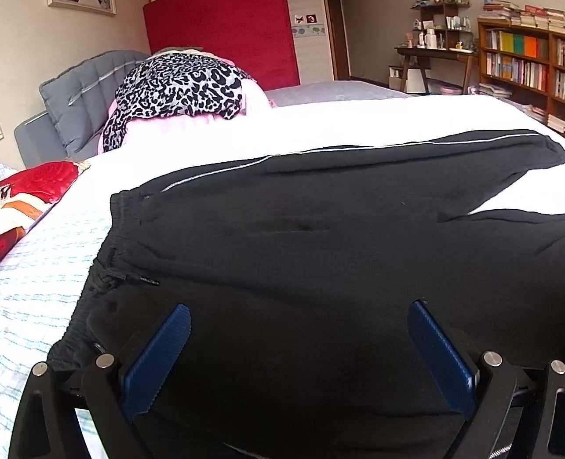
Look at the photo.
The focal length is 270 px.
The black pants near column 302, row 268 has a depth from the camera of 0.210 m.
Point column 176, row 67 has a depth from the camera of 0.961 m.
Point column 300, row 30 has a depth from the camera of 2.975 m.
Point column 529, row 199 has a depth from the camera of 0.239 m.
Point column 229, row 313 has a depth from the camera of 0.185 m.
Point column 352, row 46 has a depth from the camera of 4.139 m.
